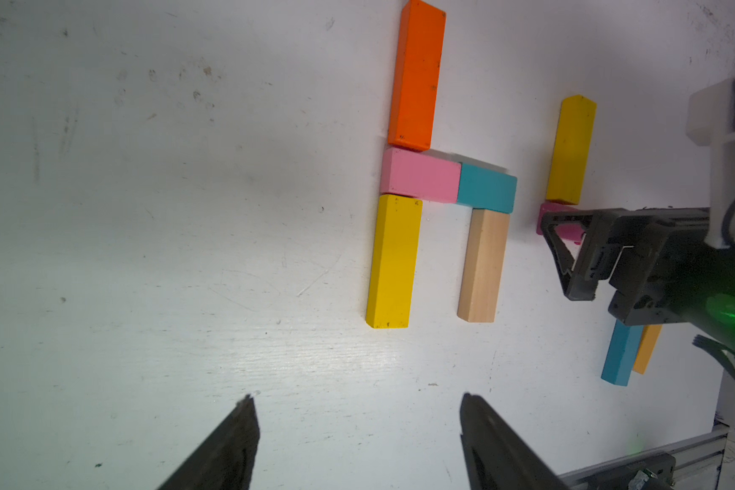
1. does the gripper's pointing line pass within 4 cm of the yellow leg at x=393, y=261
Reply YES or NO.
YES
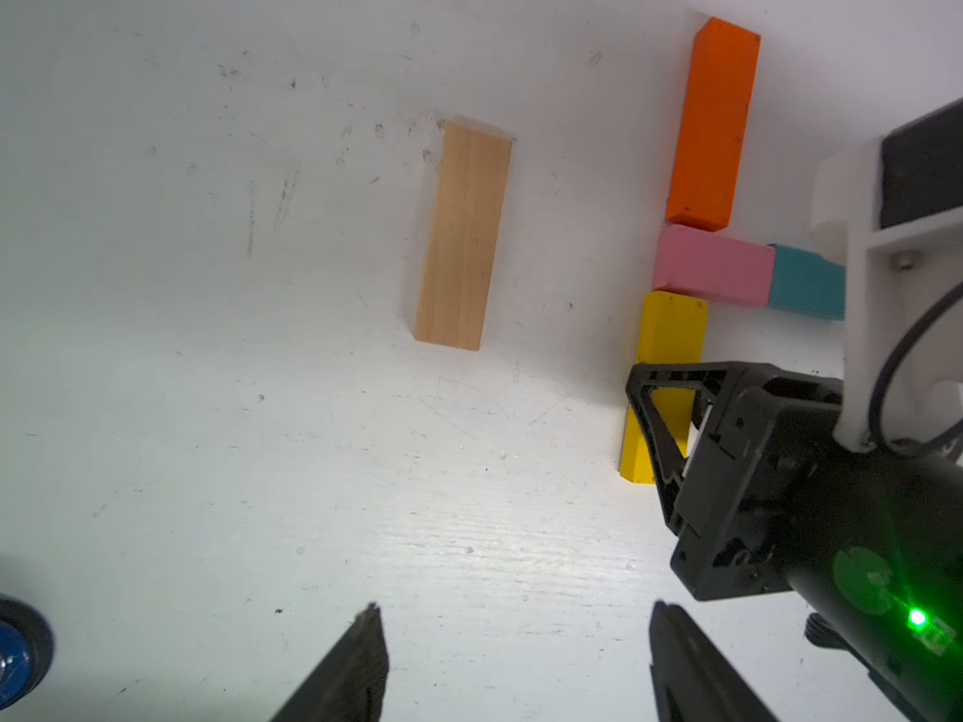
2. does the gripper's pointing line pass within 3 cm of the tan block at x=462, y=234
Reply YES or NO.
NO
